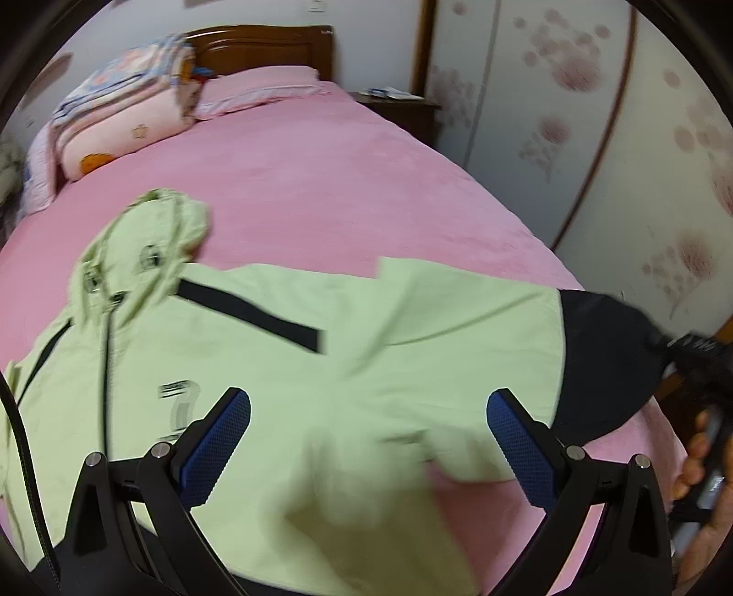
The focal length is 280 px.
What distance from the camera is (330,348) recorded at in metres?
0.229

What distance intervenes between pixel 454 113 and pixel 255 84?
3.542ft

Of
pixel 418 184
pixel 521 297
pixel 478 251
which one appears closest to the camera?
pixel 521 297

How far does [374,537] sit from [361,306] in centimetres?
19.2

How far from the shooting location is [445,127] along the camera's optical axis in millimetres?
1390

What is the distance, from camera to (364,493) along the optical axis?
0.155 meters

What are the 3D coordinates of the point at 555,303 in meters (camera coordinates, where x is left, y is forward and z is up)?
(-0.225, 0.277, 0.009)

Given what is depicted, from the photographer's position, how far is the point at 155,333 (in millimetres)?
234

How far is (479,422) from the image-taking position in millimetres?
186

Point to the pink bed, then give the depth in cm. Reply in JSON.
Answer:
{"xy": [321, 183], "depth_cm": 43.2}

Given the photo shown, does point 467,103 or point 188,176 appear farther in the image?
point 467,103

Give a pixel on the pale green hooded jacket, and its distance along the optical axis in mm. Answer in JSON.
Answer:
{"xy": [275, 367], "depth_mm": 219}

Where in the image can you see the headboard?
[261, 46]

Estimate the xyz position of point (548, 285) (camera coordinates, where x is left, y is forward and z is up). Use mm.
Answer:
(-234, 302, 31)

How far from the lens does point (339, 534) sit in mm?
139

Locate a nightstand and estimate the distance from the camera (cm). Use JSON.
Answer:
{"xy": [398, 110], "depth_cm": 118.3}

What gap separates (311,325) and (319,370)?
47 mm

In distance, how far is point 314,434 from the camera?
18.2 cm

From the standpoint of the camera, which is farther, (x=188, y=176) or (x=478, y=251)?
(x=188, y=176)

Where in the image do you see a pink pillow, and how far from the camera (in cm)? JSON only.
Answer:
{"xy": [261, 87], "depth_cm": 89.4}

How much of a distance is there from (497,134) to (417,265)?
4.119 feet

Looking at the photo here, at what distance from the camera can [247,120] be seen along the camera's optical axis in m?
0.758
